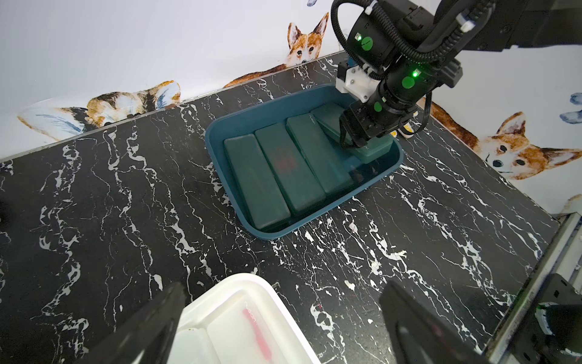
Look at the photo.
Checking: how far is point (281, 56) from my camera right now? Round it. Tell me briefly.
The depth of point (281, 56) is 24 inches.
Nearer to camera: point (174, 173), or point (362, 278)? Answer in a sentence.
Of point (174, 173) and point (362, 278), the lower depth value goes to point (362, 278).
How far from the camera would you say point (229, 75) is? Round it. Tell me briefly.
The scene depth at point (229, 75) is 22 inches.
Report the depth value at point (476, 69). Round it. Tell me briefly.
The camera's distance to point (476, 69) comes out to 21 inches.
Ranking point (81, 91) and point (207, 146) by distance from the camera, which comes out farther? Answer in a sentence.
Between point (81, 91) and point (207, 146), the one lying at greater depth is point (81, 91).
